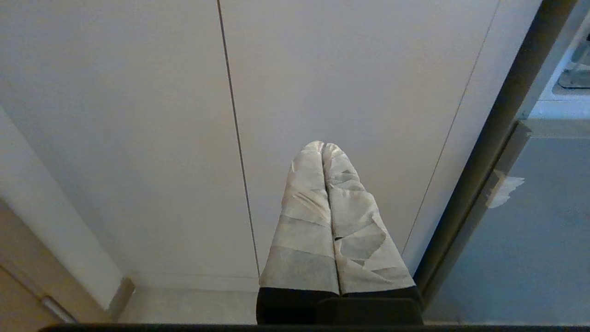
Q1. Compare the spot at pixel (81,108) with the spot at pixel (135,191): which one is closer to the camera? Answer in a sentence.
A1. Between the spot at pixel (81,108) and the spot at pixel (135,191), the one closer to the camera is the spot at pixel (81,108).

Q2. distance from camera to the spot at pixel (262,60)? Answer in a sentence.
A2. Relative to the camera, the spot at pixel (262,60) sits at a depth of 63.7 cm.

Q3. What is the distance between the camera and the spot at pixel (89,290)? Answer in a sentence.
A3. From the lens, the spot at pixel (89,290) is about 116.7 cm away.

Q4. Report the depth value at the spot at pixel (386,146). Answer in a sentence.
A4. The camera is separated from the spot at pixel (386,146) by 76.2 cm.

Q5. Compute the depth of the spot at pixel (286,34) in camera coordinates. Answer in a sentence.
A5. The spot at pixel (286,34) appears at a camera distance of 60.0 cm.

